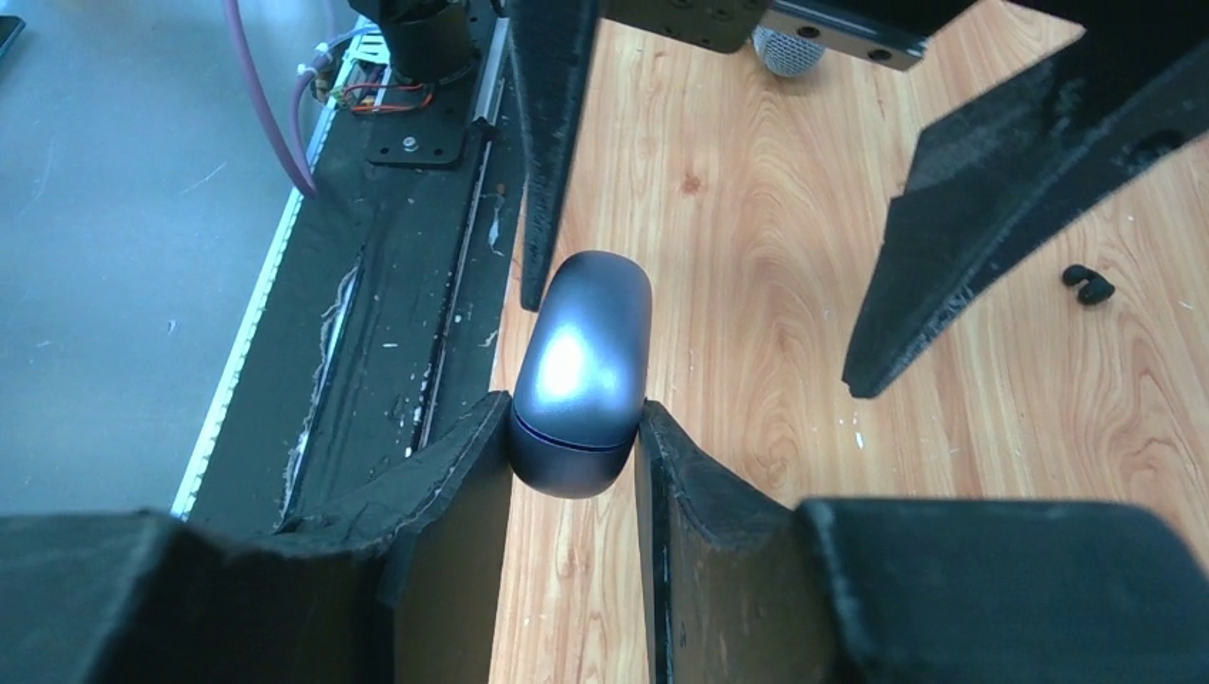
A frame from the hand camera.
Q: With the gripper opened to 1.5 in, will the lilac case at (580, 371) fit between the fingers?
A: yes
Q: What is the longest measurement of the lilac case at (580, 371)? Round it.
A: about 2 in
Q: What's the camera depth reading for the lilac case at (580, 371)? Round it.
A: about 5 in
